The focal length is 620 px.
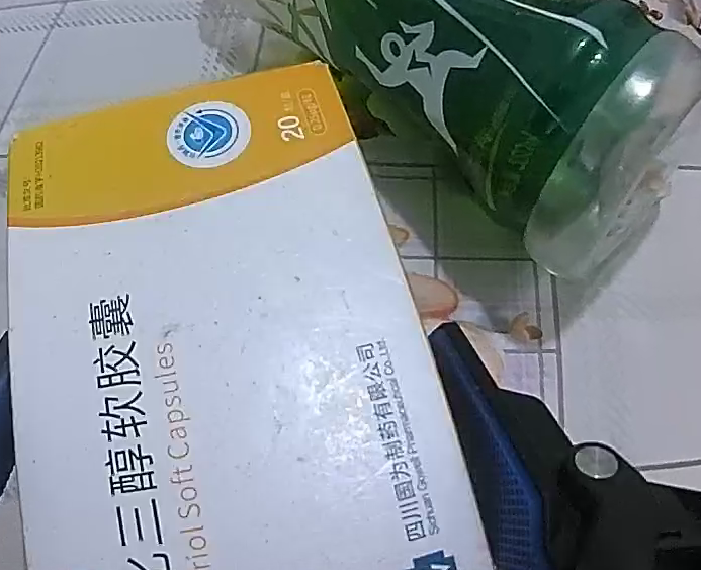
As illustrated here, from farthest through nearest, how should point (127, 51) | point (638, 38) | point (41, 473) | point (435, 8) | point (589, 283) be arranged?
point (127, 51), point (589, 283), point (435, 8), point (638, 38), point (41, 473)

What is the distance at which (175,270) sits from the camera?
0.337 ft

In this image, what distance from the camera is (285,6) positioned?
18.4 cm

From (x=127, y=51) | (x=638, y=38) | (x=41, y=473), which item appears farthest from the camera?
(x=127, y=51)

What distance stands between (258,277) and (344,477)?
36 mm

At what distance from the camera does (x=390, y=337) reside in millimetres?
100

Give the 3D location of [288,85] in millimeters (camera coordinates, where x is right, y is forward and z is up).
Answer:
(-12, 120, 40)

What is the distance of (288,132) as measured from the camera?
0.115 meters

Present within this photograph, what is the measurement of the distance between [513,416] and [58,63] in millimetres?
227

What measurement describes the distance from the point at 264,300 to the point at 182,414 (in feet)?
0.075

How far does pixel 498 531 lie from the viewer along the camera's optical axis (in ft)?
0.288

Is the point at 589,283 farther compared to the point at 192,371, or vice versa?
the point at 589,283

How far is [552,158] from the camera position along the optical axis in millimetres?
132

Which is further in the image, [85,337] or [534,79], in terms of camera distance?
[534,79]

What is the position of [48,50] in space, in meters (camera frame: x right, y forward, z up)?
(-0.129, 0.231, 0.100)

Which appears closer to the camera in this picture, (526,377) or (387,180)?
(526,377)

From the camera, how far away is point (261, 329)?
99mm

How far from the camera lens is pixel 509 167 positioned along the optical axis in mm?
140

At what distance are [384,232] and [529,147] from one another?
49 mm

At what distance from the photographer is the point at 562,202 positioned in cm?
13.7

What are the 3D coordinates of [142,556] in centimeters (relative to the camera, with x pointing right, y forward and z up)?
(-2.8, 8.1, -4.0)

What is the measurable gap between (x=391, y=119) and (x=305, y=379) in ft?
0.421

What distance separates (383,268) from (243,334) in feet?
0.084
